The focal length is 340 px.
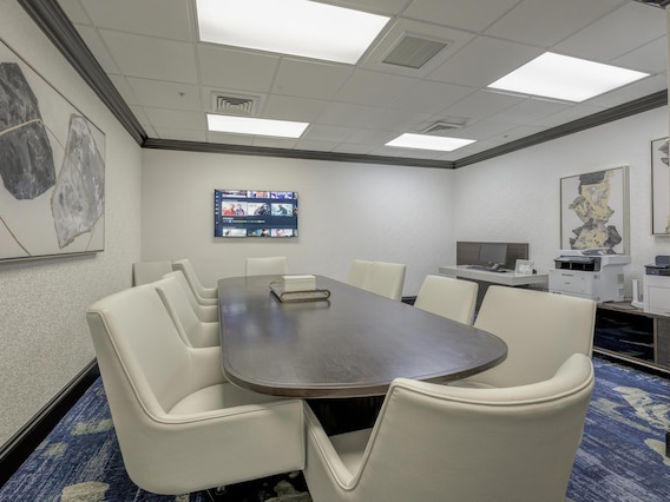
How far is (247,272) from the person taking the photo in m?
4.36

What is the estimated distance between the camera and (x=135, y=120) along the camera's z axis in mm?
4004

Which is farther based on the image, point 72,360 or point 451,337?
point 72,360

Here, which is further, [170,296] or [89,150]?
[89,150]

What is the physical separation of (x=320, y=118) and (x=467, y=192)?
3.23 meters

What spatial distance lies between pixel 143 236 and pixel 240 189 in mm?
1514

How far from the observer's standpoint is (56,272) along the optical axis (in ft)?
7.31

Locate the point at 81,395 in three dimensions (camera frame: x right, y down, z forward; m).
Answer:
(-1.93, 1.10, 2.56)

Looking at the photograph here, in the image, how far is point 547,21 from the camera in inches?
89.6

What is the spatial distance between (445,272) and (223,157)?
3.98 m

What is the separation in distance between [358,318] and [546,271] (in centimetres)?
388

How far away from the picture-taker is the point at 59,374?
2243mm

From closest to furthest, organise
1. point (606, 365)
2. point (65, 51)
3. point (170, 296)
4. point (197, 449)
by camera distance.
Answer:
point (197, 449) → point (170, 296) → point (65, 51) → point (606, 365)

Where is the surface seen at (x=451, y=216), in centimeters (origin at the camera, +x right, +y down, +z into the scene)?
(211, -63, 632)

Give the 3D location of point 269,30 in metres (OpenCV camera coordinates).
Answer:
(-0.46, -1.56, 2.40)

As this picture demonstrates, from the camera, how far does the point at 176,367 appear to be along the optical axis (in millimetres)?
1406

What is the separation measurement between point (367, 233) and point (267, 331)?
443 centimetres

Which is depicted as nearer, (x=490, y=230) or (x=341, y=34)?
(x=341, y=34)

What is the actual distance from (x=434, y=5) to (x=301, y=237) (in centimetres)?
376

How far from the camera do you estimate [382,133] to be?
455 centimetres

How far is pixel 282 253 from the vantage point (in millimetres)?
5356

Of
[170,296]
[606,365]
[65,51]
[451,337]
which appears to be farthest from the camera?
[606,365]

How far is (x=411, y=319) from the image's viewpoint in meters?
1.75
